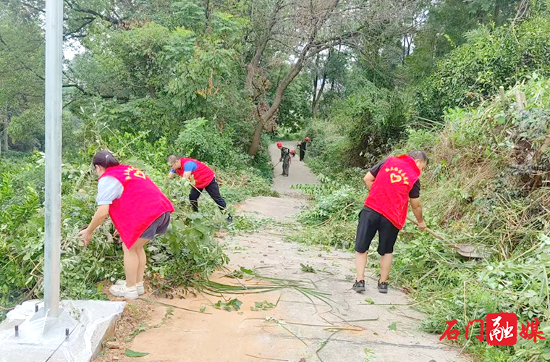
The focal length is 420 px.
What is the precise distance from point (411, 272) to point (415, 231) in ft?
3.39

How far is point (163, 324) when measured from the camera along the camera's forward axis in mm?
3578

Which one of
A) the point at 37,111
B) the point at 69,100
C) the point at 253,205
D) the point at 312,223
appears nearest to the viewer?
the point at 312,223

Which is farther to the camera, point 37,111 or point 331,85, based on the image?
point 331,85

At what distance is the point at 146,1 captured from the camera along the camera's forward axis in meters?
16.7

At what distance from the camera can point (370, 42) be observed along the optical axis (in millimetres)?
17484

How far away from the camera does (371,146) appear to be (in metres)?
18.0

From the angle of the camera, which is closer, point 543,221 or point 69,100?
point 543,221

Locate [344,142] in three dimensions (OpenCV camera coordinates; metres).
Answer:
(3.37, -1.87, 20.12)

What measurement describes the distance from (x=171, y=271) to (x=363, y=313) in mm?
2056

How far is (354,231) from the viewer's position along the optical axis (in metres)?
8.00

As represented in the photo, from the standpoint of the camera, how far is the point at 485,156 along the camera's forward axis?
713 cm

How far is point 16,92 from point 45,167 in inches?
765

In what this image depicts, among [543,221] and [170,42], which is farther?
[170,42]

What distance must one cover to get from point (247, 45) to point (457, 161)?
1320cm

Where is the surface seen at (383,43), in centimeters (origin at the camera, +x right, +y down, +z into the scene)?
(477, -600, 1823)

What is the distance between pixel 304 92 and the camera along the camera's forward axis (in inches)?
1244

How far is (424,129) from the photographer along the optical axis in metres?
12.8

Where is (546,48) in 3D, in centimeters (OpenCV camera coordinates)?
(686, -334, 1052)

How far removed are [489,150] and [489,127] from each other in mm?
660

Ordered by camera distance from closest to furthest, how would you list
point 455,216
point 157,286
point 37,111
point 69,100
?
1. point 157,286
2. point 455,216
3. point 69,100
4. point 37,111

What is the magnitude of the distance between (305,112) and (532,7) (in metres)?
14.8

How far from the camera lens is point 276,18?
17.6 meters
